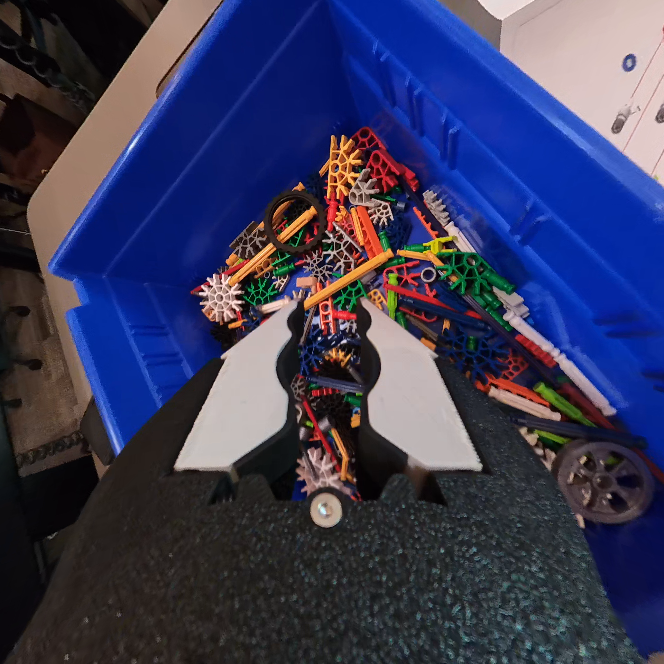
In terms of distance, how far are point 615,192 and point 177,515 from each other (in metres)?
0.123

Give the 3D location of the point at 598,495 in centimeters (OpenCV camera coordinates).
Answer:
(12.6, 7.7, 13.2)

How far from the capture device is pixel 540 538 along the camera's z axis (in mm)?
51

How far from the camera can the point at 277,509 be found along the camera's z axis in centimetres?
5.1

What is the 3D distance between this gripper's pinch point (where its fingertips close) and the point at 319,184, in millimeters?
104

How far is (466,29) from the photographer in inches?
3.16

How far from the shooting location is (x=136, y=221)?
16.8 centimetres

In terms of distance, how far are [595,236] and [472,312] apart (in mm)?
83

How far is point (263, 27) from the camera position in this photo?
0.412ft

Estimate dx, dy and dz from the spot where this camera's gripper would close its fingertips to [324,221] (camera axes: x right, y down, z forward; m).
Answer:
(-0.005, -0.060, 0.039)

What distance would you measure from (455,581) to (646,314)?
0.096 metres

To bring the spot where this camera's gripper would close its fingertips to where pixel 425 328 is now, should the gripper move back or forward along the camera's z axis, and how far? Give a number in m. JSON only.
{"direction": "forward", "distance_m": 0.020}

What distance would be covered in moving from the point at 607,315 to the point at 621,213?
43 millimetres

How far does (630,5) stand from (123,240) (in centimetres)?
27.9

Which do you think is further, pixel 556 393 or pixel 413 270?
pixel 413 270

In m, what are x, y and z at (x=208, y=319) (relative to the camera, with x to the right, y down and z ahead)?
(-0.104, -0.011, 0.235)

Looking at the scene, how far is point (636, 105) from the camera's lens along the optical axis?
13.3cm

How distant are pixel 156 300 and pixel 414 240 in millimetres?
188

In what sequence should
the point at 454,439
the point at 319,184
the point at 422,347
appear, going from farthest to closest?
the point at 319,184
the point at 422,347
the point at 454,439

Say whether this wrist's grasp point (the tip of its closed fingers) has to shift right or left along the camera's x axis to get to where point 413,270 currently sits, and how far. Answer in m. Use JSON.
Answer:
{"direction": "right", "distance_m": 0.053}

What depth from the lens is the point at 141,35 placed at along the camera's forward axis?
51.46 inches

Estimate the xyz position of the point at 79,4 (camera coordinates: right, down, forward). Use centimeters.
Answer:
(-105.4, -136.9, 116.4)

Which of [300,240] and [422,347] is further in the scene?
[300,240]

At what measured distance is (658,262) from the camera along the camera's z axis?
0.071 metres

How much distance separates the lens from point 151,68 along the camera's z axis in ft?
0.943

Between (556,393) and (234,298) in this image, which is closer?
(556,393)

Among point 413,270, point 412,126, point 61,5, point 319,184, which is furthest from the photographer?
point 61,5
